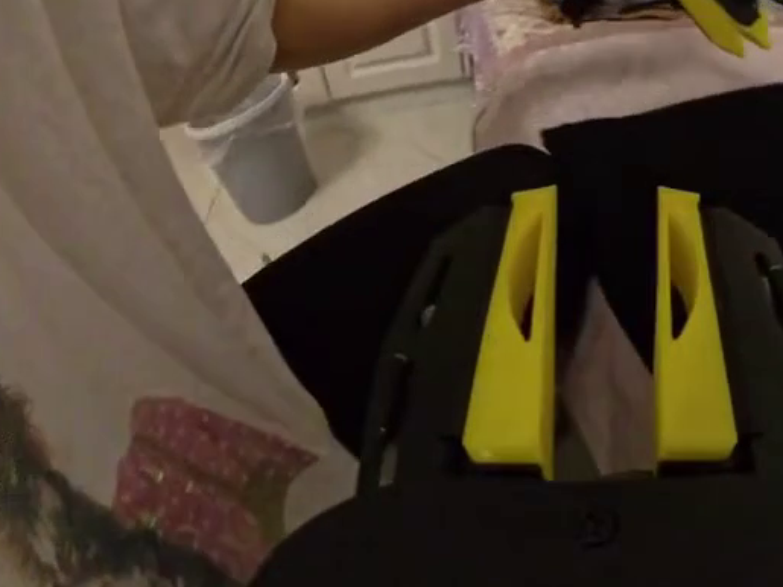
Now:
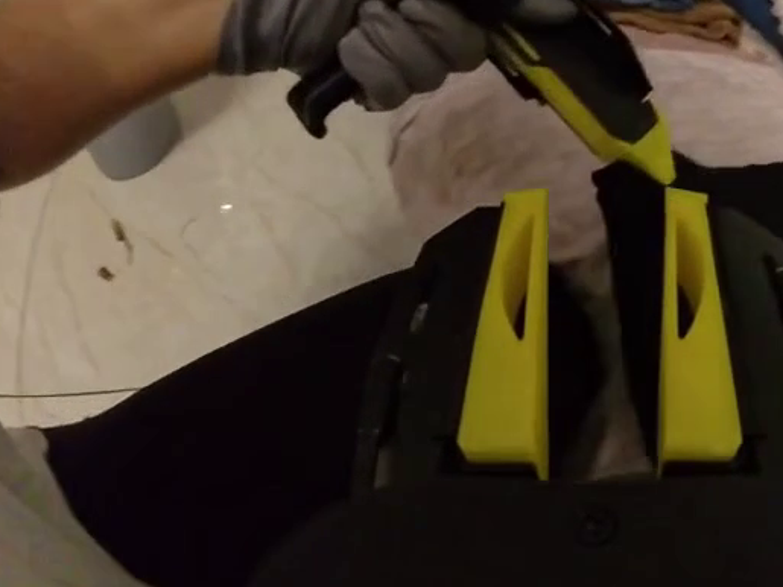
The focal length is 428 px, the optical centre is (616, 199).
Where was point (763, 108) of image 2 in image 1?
[771, 57]
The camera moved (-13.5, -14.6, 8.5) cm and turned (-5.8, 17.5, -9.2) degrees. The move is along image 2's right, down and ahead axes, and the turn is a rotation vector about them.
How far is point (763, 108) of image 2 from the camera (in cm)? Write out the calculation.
Same point in image 1: (771, 57)
Lens distortion: too large to triangulate
Estimated depth ≈ 63.0 cm
